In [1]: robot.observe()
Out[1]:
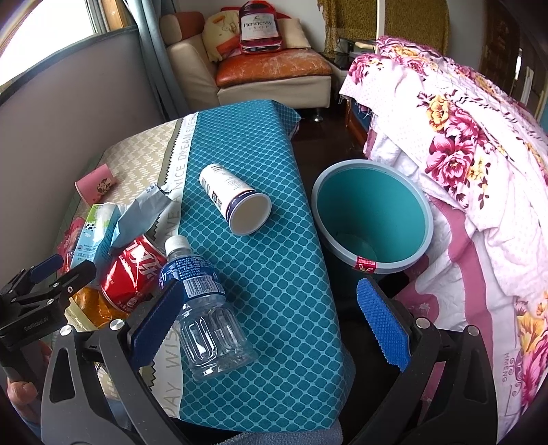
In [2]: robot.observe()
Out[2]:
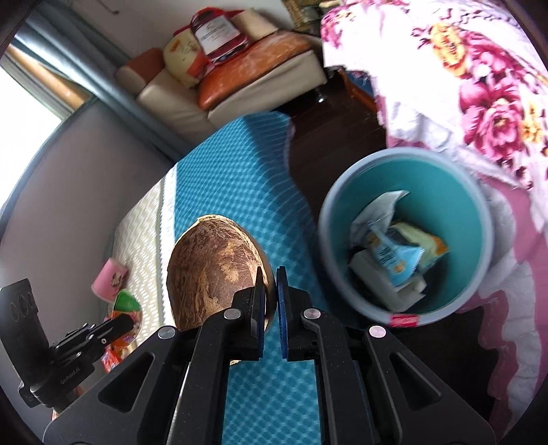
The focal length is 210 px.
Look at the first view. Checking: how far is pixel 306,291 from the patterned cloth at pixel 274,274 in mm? 41
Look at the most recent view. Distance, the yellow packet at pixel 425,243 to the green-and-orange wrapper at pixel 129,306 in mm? 399
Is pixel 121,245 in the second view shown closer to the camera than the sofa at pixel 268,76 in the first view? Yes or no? yes
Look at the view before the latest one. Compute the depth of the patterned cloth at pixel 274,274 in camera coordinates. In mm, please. 234
